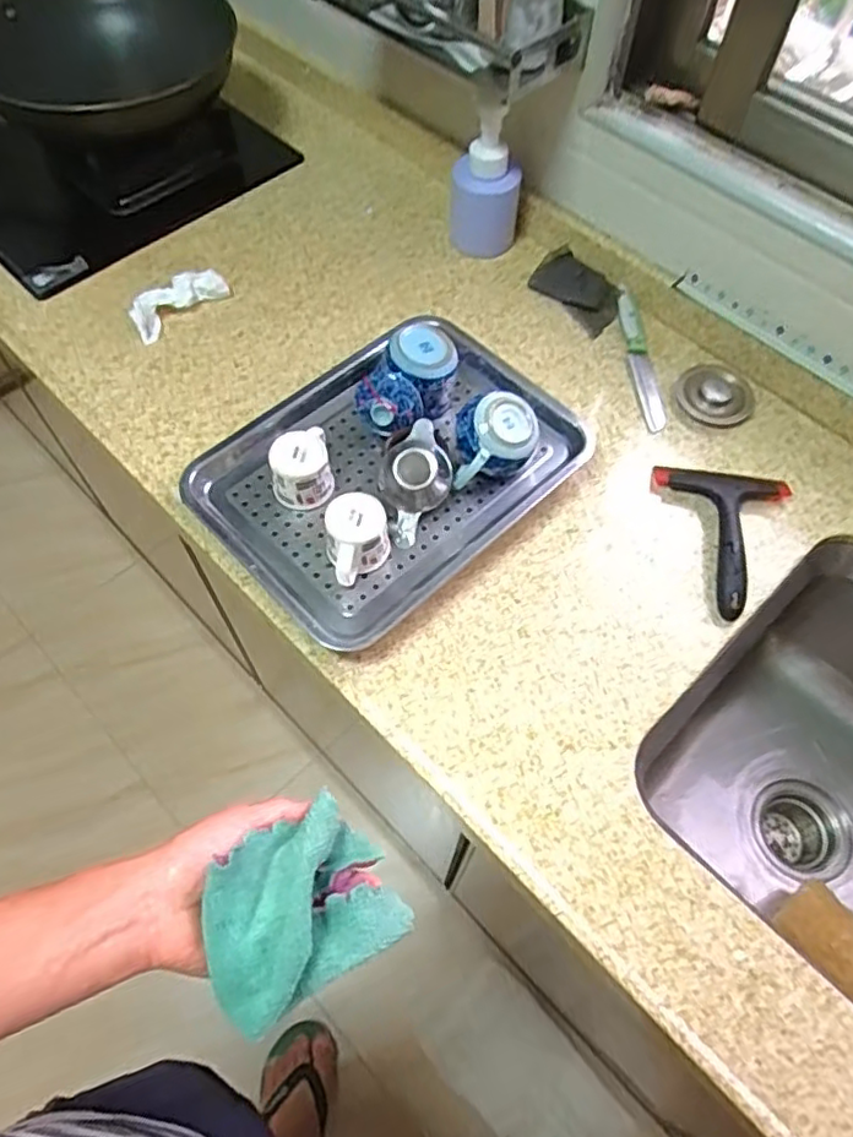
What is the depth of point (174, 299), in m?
0.854
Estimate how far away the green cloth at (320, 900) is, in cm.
43.6
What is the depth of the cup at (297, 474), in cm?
70.1
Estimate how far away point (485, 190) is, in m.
0.831
